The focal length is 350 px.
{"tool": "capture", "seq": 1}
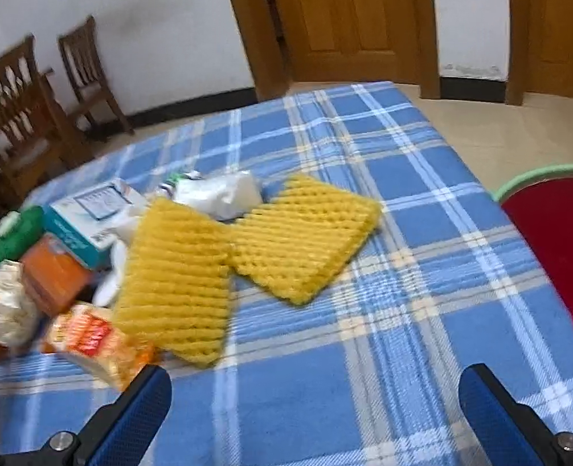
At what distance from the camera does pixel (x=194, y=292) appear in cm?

17.9 centimeters.

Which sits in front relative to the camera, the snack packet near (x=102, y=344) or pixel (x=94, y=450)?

Pixel (x=94, y=450).

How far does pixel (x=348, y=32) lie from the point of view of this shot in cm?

173.3 centimeters.

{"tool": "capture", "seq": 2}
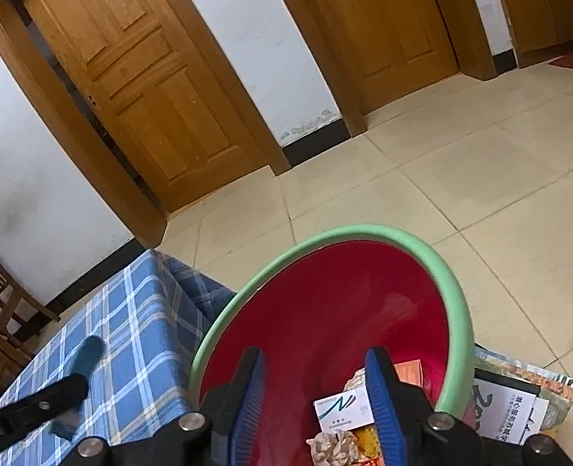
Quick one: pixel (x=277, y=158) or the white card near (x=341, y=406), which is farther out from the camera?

Pixel (x=277, y=158).

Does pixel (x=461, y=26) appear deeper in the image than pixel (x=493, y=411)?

Yes.

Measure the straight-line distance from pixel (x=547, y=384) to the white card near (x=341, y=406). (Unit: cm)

27.1 centimeters.

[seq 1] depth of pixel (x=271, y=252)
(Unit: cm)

20.0 centimeters.

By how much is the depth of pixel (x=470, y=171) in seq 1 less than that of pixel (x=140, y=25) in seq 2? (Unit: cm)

131.4 centimeters.

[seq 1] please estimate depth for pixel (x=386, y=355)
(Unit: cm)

15.3 centimeters.

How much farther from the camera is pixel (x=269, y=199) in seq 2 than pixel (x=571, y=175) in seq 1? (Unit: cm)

145.3 centimeters.

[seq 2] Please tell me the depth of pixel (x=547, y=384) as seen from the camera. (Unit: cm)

31.8 centimeters.

